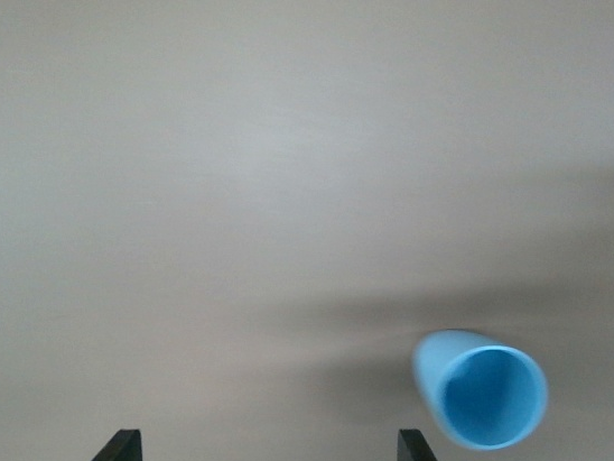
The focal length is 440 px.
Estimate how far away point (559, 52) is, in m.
0.36
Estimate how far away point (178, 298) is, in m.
0.43
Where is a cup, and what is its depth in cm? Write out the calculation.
Pixel: (494, 397)
Edge pixels: (455, 441), (495, 341)
Span in the image = √((495 − 455)² + (441 − 341)²) = 108 px
Physical span ≈ 8.1 cm
Distance from the camera = focal length × physical span / span in the image = 440 × 8.1 / 108 = 33.0 cm
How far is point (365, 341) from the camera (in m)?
0.42
